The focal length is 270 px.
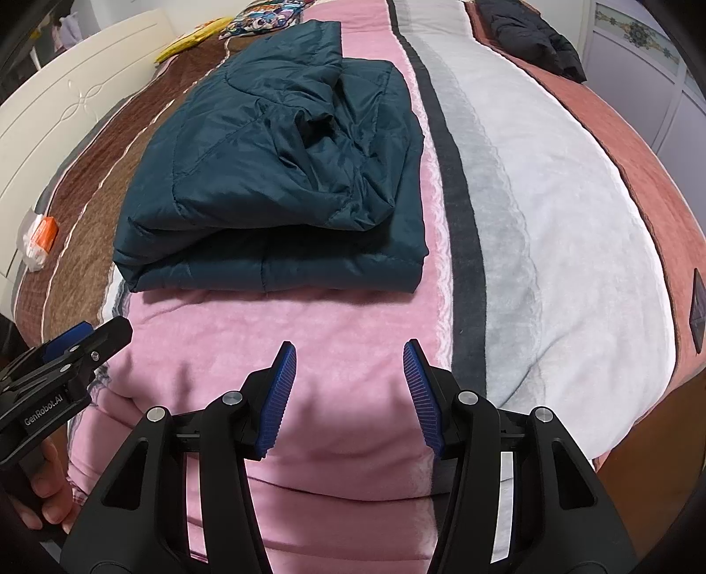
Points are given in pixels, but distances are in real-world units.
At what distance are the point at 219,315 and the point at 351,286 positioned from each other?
123 mm

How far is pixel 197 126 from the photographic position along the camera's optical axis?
0.162m

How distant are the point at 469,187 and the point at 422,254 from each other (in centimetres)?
12.2

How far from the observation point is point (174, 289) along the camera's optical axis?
0.769 ft

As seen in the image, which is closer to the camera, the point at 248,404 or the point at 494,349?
the point at 248,404

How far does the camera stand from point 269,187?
0.143m

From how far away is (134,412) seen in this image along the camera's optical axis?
0.177 m

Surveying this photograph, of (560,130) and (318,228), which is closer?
(318,228)

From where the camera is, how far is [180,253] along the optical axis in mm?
200

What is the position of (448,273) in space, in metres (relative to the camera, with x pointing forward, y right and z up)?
(0.207, 0.078, 0.007)

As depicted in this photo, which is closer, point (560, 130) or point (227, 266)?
point (227, 266)

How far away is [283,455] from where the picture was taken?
16.2cm

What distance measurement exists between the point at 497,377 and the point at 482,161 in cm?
22.9

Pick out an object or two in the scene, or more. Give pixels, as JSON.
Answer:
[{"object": "white headboard", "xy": [66, 115]}]

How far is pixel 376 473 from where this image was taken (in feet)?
0.476

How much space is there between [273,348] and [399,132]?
0.191m

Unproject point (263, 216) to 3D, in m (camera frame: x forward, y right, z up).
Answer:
(0.150, -0.051, 0.039)

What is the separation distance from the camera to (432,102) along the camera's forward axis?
33.1cm
